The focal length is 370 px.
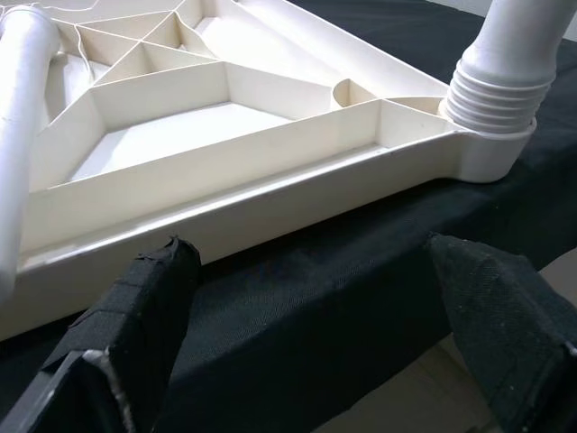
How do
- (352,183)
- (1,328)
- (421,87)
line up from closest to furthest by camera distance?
1. (1,328)
2. (352,183)
3. (421,87)

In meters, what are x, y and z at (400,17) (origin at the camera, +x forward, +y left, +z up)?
(0.480, -0.142, 0.260)

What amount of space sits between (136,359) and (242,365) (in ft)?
0.321

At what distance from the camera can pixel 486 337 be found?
7.7 centimetres

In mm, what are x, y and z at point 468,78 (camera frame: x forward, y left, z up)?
(198, -95, 75)

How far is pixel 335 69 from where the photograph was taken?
28.9cm

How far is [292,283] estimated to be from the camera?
17.3cm

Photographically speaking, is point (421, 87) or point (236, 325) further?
point (421, 87)

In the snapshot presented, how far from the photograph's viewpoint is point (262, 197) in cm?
17.0

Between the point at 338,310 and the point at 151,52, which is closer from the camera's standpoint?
the point at 338,310

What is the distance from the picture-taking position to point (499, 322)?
2.84 inches

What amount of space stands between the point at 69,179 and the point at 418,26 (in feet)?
1.399

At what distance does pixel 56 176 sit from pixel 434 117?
8.65 inches

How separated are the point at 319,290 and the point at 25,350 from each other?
0.124m

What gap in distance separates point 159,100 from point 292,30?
17.4 centimetres

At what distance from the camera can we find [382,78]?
0.278 metres

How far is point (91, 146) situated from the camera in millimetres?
238

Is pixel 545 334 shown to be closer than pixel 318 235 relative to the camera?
Yes

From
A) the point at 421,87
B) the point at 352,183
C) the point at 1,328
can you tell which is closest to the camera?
the point at 1,328

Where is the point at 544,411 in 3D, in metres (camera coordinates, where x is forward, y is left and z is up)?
(0.064, -0.044, -0.034)

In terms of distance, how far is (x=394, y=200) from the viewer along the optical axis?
0.214 metres

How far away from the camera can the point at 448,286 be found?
0.094 metres

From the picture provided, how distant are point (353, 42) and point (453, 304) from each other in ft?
0.859
